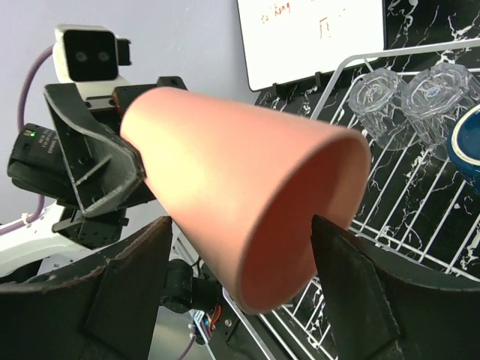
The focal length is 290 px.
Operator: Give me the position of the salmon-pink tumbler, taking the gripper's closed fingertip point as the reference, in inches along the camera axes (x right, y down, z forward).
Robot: (0.1, -0.9, -1.8)
